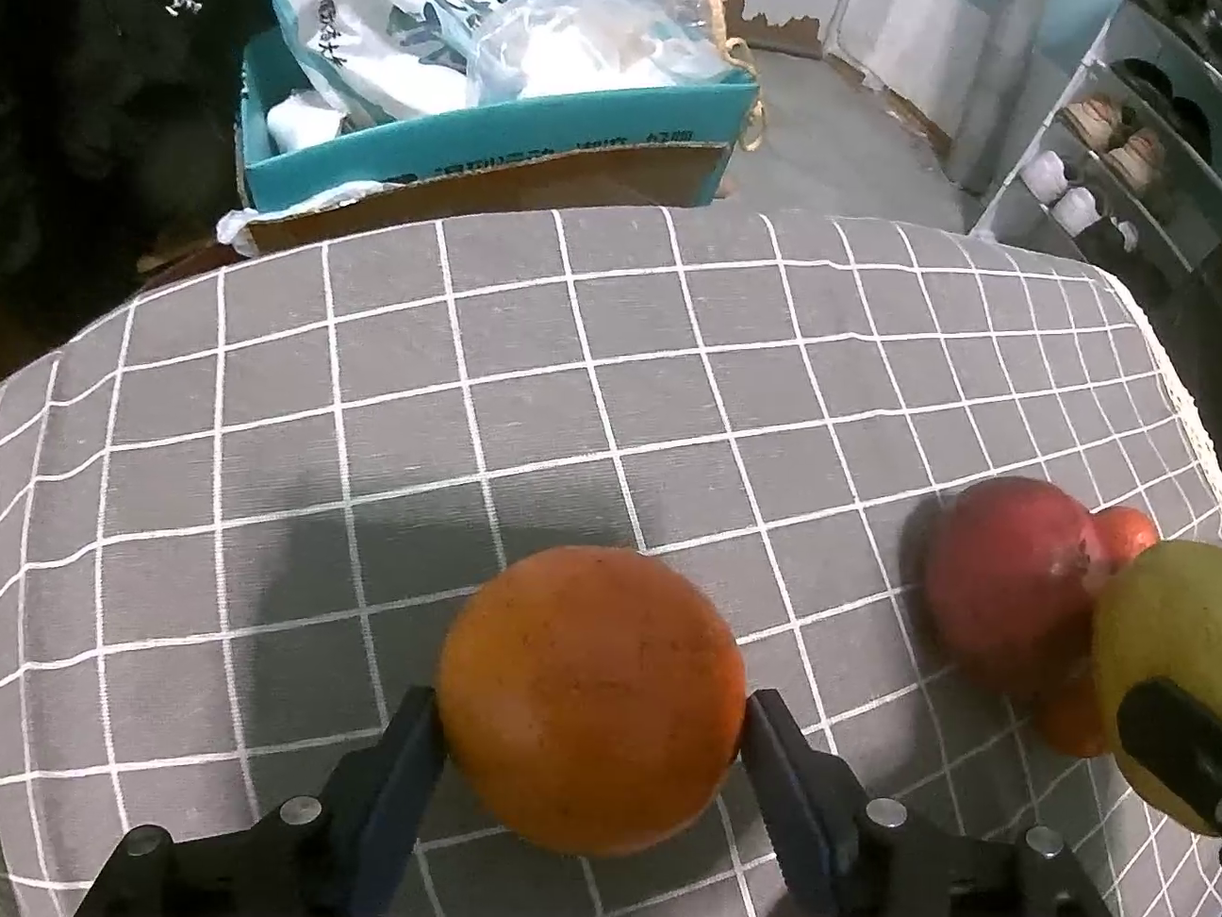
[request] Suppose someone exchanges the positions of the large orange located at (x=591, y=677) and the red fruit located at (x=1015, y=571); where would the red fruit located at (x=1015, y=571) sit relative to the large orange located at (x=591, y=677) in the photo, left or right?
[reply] left
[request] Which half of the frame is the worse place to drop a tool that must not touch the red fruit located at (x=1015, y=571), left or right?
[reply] right
